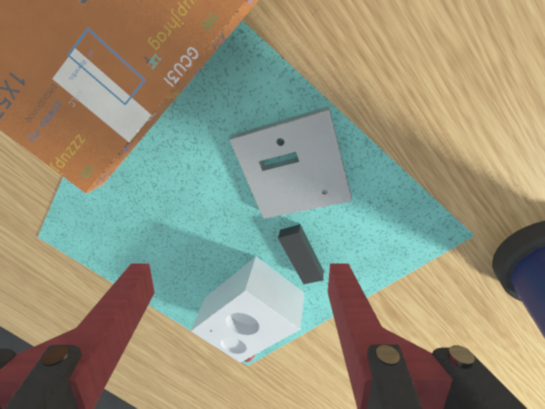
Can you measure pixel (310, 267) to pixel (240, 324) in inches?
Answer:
4.4
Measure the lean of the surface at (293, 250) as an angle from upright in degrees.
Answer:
90
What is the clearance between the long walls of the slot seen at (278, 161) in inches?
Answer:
0.4
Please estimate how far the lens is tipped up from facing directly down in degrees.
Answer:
34
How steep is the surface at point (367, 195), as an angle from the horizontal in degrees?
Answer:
0
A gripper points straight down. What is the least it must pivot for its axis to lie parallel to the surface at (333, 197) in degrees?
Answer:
90
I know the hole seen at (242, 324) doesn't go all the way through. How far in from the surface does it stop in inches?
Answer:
0.5
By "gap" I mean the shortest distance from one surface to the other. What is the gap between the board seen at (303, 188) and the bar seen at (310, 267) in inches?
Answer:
0.9
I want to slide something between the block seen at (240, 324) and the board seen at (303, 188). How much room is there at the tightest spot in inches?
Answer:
2.5
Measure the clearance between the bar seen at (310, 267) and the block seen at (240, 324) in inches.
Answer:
0.8
